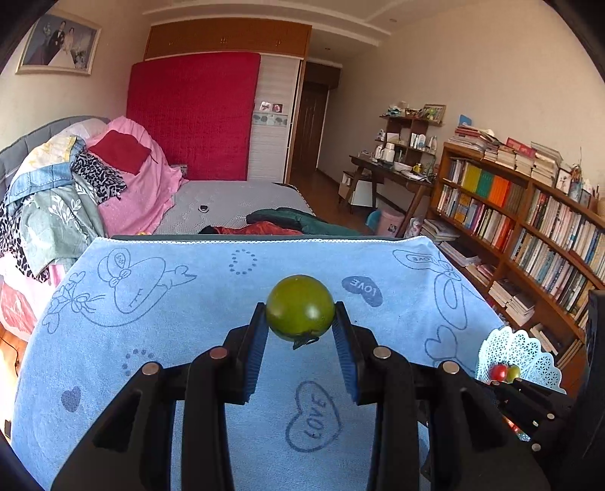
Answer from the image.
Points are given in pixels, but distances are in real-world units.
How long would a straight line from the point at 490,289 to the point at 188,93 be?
They're about 355.6 centimeters apart.
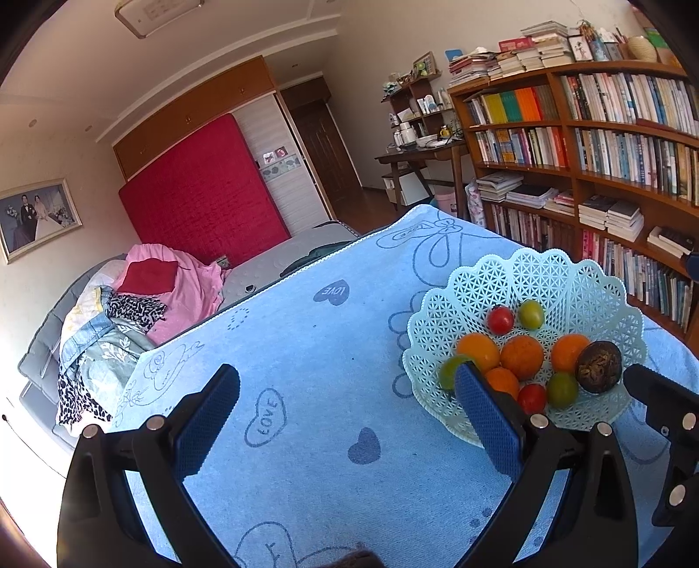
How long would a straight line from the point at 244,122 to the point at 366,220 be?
They're about 202.2 centimeters apart.
